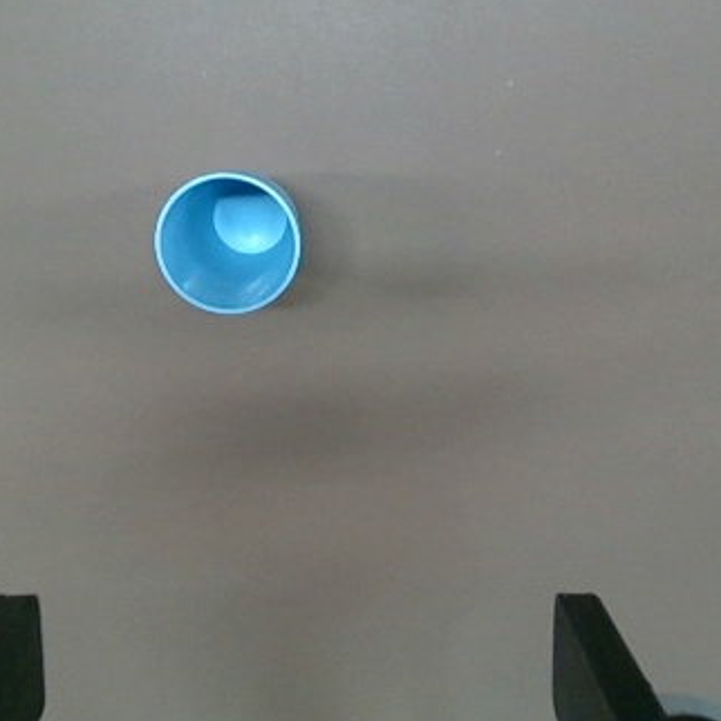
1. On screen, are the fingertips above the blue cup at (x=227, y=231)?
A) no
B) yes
A
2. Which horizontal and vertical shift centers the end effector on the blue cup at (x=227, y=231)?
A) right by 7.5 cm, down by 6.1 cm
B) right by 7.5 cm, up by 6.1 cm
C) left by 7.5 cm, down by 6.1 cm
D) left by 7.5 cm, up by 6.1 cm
D
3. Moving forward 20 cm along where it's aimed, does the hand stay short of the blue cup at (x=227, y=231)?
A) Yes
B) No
A
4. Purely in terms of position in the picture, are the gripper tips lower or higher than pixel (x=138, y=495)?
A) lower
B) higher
A
